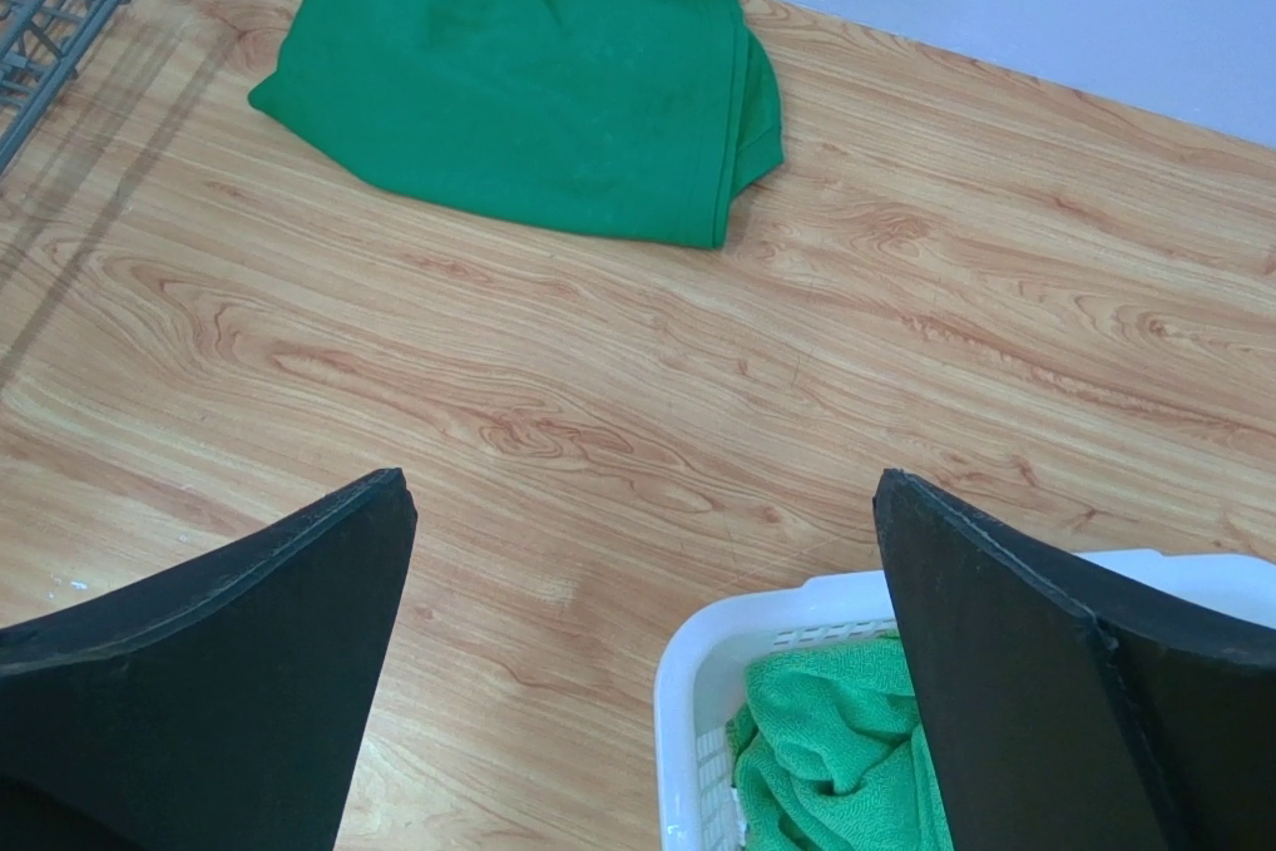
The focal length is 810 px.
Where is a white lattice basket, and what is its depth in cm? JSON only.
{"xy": [799, 607], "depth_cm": 30.7}
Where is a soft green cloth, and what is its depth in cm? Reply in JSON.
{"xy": [535, 82], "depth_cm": 47.9}
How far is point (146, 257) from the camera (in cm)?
46.9
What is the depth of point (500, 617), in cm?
40.5
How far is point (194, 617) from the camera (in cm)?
8.2
